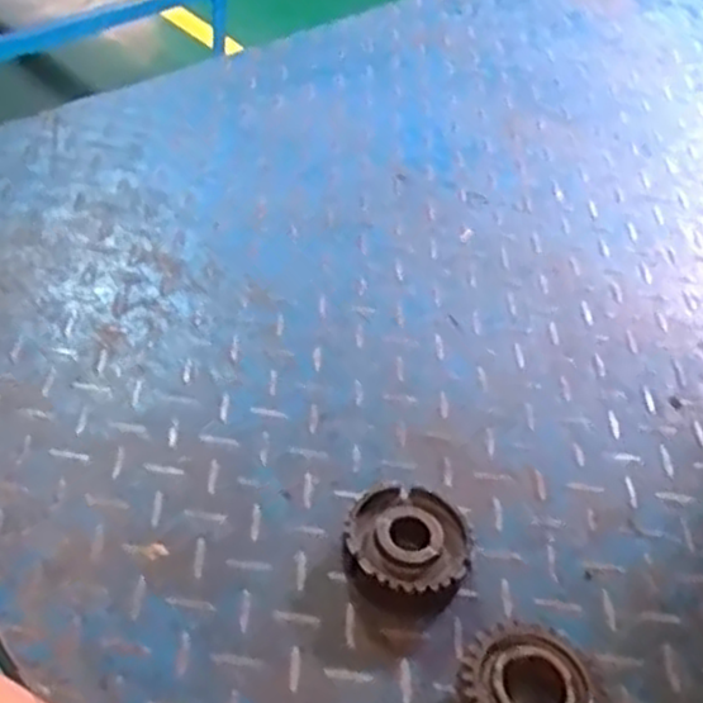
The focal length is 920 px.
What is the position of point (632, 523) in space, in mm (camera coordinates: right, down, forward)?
(165, 101, 554)

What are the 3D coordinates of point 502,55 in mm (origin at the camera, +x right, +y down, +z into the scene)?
(164, -324, 1010)

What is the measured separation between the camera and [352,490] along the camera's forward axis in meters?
0.55

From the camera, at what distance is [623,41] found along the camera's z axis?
40.99 inches

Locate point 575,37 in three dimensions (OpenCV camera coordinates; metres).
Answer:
(0.252, -0.354, 1.045)

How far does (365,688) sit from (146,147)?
1.737 ft

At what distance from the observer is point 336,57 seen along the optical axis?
95.8 cm

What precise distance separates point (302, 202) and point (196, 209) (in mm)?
102

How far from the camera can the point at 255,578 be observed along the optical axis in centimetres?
49.5

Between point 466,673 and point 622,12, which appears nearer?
point 466,673

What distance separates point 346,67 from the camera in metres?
0.95

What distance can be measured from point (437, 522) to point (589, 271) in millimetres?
320

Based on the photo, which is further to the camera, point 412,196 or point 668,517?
point 412,196

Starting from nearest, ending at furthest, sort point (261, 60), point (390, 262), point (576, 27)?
point (390, 262) → point (261, 60) → point (576, 27)

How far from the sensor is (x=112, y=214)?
73.4cm

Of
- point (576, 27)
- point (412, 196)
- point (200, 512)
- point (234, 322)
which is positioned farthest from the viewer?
point (576, 27)

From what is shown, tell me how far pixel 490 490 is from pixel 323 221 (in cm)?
30.5

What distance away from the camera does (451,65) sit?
98.5 centimetres

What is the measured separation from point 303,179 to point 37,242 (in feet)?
0.83

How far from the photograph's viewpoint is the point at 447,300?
27.75 inches

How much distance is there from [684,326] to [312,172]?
1.152 ft

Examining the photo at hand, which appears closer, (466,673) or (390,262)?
(466,673)

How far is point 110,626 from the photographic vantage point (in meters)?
0.46
